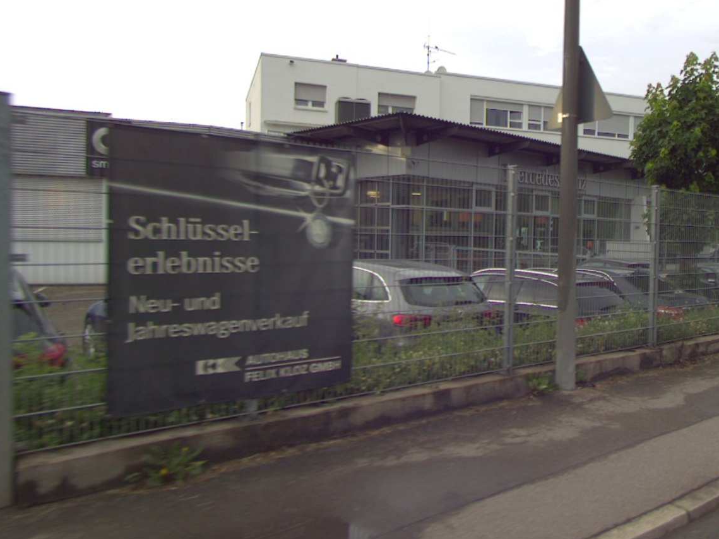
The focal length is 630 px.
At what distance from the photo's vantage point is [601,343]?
666 cm

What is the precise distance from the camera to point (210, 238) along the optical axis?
166 inches

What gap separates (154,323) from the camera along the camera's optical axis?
4087mm

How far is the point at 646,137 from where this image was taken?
11936 millimetres

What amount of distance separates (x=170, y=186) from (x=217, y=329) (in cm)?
93

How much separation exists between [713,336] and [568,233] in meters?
3.70

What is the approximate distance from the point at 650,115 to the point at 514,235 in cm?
817

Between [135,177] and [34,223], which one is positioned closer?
[34,223]

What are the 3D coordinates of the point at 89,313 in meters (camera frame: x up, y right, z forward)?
(-0.25, -1.55, 3.92)

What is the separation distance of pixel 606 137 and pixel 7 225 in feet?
131

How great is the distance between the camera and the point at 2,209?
3.62m

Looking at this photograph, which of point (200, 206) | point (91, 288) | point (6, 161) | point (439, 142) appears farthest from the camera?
point (439, 142)

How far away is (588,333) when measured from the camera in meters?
6.52

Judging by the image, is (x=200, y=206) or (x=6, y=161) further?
(x=200, y=206)

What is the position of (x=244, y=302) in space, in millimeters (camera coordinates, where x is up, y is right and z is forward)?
(-206, -748, 4337)

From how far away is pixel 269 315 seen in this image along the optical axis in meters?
4.46

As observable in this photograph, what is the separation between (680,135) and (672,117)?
502mm

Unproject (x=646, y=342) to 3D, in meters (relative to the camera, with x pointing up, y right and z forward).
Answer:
(-0.85, 3.46, 7.22)

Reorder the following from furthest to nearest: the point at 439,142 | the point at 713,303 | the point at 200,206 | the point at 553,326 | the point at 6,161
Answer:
1. the point at 439,142
2. the point at 713,303
3. the point at 553,326
4. the point at 200,206
5. the point at 6,161

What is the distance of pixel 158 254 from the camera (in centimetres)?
402

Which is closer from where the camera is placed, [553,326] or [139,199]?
[139,199]

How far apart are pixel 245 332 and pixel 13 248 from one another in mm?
1390

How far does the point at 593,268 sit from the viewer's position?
21.1ft
